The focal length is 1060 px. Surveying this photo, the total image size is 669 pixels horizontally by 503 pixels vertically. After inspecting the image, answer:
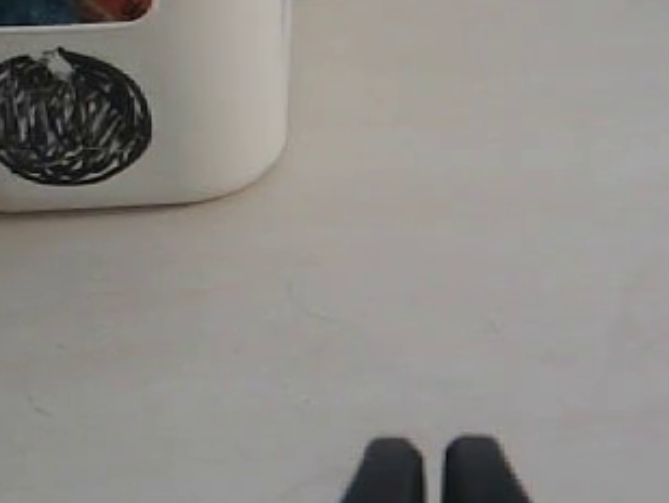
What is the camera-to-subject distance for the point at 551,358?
392 mm

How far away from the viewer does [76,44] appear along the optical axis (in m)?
0.432

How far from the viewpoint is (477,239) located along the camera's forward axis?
17.91 inches

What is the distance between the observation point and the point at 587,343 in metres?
0.397

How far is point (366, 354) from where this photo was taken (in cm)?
40.2

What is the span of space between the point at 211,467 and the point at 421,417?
73 millimetres

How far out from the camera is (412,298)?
426 millimetres

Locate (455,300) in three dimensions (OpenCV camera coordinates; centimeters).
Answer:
(4.8, 1.9, 42.3)

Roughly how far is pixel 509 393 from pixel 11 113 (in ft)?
0.766

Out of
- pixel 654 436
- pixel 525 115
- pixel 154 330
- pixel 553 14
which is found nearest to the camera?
pixel 654 436

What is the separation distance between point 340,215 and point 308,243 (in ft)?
0.081

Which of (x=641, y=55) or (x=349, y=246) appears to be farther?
(x=641, y=55)

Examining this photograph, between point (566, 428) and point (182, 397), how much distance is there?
0.137 m

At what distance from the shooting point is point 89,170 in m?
0.473

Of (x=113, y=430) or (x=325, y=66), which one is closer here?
(x=113, y=430)

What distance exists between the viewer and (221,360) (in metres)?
0.407

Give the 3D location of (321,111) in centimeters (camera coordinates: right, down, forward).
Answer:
(-0.7, -7.2, 55.3)

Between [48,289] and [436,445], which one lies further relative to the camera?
[48,289]

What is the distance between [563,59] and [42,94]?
28.3 centimetres

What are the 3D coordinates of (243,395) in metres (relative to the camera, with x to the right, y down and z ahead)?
(-0.032, 0.052, 0.391)

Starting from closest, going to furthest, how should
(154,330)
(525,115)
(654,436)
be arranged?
1. (654,436)
2. (154,330)
3. (525,115)

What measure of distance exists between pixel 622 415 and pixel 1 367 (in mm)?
228

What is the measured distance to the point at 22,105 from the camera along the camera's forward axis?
451 millimetres
